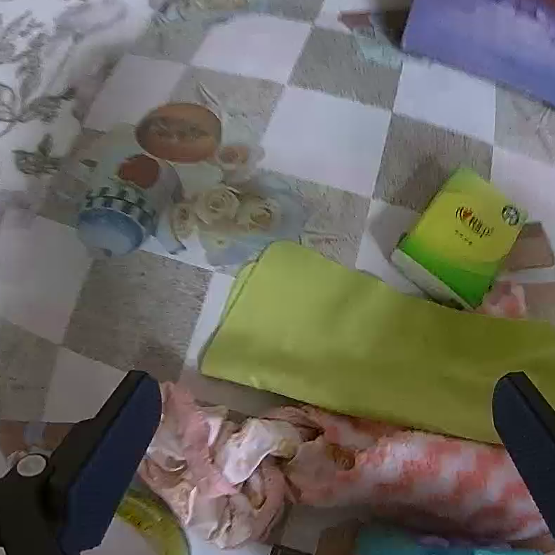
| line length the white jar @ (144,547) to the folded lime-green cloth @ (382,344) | 139 mm |
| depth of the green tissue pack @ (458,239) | 199 mm |
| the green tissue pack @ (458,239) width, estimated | 50 mm |
